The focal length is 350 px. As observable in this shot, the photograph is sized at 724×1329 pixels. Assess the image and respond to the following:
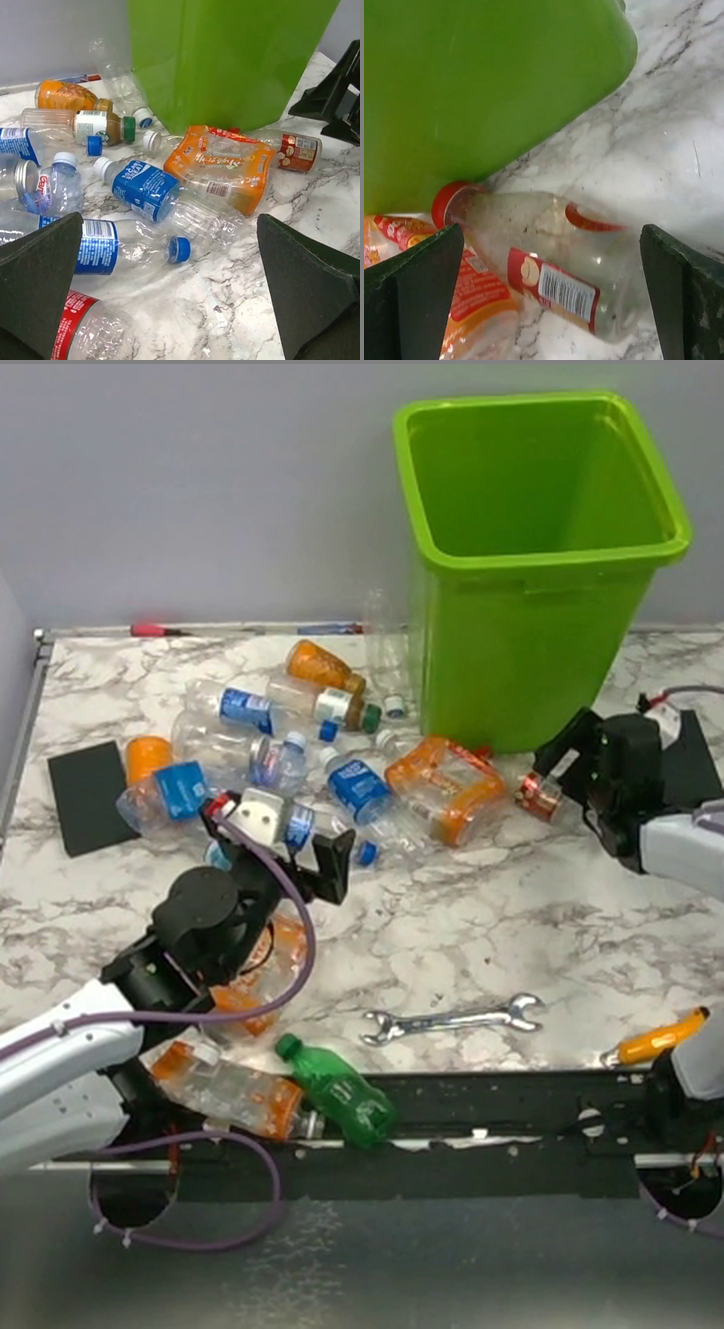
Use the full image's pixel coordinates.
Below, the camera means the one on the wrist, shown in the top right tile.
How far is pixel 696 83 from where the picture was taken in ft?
0.632

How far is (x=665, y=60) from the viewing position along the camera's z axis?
8.01 inches

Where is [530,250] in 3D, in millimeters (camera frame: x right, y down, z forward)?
(-7, 36, 177)

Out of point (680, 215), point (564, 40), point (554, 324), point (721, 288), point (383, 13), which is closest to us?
point (721, 288)

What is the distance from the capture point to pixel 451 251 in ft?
0.450

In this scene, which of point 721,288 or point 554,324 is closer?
point 721,288

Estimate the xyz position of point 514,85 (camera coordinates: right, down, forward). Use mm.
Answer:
(-15, -48, 178)

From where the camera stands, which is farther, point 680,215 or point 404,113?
point 680,215

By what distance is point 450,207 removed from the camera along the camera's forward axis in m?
0.231

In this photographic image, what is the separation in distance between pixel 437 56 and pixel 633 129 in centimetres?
12.0

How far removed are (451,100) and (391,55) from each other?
0.132 feet

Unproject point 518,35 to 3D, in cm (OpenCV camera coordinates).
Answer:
(-1.1, -6.1, 14.8)

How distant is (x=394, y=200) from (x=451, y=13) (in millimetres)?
163

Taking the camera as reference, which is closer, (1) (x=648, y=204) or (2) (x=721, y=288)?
(2) (x=721, y=288)

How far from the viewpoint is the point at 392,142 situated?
0.185m

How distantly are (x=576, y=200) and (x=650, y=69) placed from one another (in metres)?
0.093

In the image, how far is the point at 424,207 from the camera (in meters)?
0.280

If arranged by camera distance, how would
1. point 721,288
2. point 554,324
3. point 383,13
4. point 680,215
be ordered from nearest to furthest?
point 721,288
point 383,13
point 680,215
point 554,324

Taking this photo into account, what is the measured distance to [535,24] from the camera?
0.479 ft

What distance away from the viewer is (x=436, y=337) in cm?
12.0

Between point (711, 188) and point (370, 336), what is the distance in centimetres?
16.8

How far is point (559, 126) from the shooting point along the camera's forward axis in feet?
0.765

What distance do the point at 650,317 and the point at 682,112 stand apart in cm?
11.8
